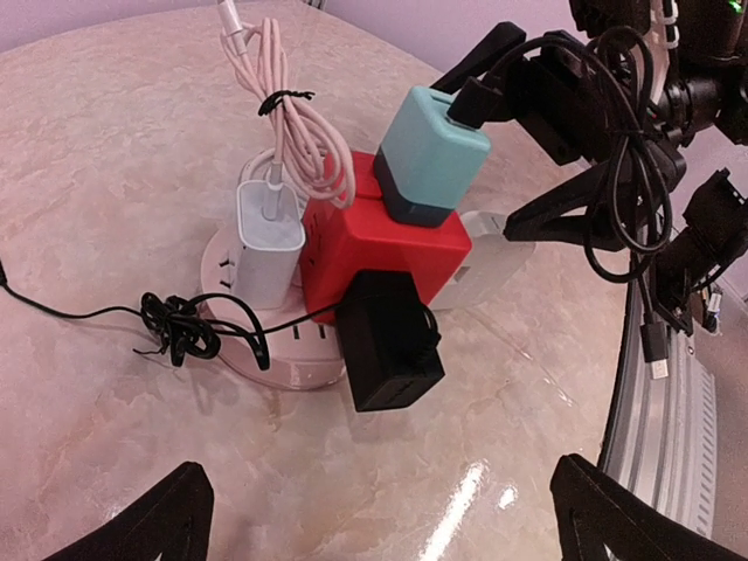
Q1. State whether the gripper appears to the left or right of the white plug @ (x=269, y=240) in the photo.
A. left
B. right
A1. B. right

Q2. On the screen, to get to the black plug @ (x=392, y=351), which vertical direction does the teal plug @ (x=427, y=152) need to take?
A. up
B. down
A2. B. down

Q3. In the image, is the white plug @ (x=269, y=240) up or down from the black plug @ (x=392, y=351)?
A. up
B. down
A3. A. up

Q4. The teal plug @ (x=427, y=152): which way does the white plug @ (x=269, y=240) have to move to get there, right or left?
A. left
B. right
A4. B. right

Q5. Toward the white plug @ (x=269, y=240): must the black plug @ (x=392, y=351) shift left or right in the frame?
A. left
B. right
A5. A. left

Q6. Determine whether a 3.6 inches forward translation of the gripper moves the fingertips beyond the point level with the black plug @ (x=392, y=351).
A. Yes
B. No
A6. A. Yes

